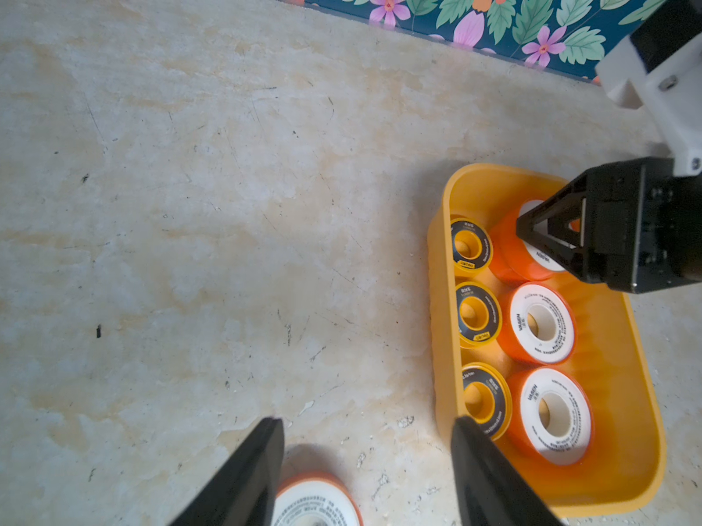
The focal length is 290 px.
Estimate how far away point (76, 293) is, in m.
0.223
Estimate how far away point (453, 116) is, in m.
0.372
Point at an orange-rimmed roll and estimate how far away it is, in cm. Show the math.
Pixel: (536, 338)
Endpoints: (535, 362), (538, 283)
Span in the image = √((538 - 535)² + (362 - 283)²) = 79 px
True span ≈ 6.9 cm
Distance = focal length × true span / span in the image = 290 × 6.9 / 79 = 25.3 cm
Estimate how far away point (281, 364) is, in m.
0.236
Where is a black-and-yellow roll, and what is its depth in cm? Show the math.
Pixel: (469, 238)
Endpoints: (470, 219), (474, 275)
Span in the image = √((474 - 470)² + (275 - 219)²) = 56 px
True span ≈ 5.4 cm
Distance = focal length × true span / span in the image = 290 × 5.4 / 56 = 28.0 cm
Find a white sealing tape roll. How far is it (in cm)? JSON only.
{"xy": [560, 437], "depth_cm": 23.6}
